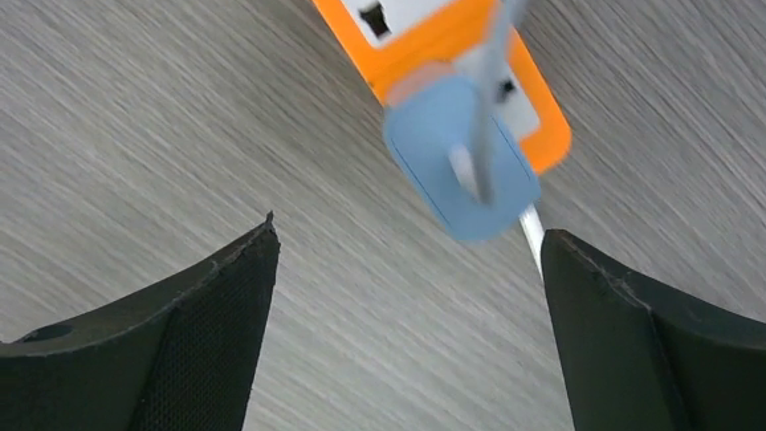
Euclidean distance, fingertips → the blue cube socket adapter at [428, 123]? approx. 1.5 in
